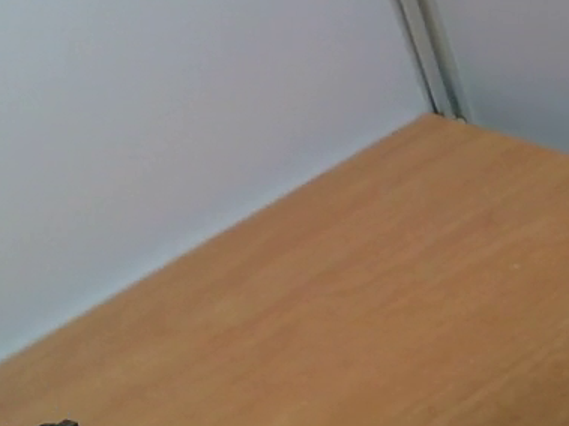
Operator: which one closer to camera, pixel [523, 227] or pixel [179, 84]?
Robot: The nearer one is pixel [523, 227].
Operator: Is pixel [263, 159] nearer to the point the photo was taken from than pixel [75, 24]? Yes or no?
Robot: No
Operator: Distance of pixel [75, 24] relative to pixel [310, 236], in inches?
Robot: My estimate is 9.3 inches.
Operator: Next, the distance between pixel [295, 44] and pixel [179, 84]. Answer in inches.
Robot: Straight line: 4.1 inches.
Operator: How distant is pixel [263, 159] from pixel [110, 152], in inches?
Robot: 5.1 inches
